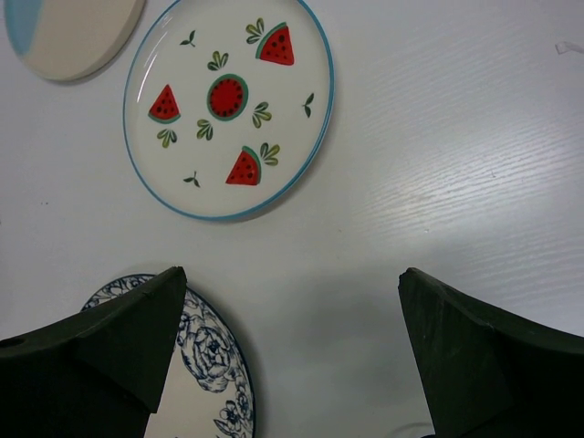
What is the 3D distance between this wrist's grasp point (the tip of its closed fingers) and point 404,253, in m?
0.14

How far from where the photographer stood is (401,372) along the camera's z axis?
0.848ft

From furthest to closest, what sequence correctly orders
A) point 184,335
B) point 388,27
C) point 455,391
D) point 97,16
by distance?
point 97,16, point 184,335, point 388,27, point 455,391

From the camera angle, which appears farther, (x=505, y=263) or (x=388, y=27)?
(x=388, y=27)

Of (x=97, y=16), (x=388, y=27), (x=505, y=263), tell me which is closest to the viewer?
(x=505, y=263)

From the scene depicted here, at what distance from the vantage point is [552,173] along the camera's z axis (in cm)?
22.7

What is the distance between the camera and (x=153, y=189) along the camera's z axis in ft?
1.10

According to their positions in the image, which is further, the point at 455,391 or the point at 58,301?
the point at 58,301

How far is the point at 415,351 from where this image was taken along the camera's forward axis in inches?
5.13

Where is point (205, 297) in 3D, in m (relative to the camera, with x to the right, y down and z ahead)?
(-0.083, 0.066, 0.319)

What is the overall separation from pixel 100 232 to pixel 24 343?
1.075 ft

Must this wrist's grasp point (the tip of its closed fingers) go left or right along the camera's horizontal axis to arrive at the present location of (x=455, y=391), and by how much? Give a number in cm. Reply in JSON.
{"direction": "right", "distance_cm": 4.6}

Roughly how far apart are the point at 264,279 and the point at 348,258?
0.07m

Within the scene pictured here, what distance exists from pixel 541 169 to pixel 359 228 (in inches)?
4.93

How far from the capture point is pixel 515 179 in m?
0.23

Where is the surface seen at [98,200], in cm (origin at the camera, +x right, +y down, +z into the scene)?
(-20.8, -2.4, 36.9)

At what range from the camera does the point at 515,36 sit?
0.775 ft

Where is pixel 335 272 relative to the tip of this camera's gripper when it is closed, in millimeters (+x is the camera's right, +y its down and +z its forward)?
(31, 16, 129)

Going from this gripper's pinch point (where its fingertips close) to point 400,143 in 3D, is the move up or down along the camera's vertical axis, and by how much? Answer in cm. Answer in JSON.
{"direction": "up", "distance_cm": 8.0}

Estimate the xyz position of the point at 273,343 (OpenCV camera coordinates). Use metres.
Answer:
(-0.021, 0.099, 0.295)

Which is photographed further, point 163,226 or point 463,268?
point 163,226

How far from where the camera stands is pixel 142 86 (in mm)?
350

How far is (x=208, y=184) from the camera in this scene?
0.32 meters

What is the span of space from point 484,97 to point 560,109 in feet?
0.15

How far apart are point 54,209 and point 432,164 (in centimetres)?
39.2

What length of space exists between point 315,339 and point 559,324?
0.17 m

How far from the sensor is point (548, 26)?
230 millimetres
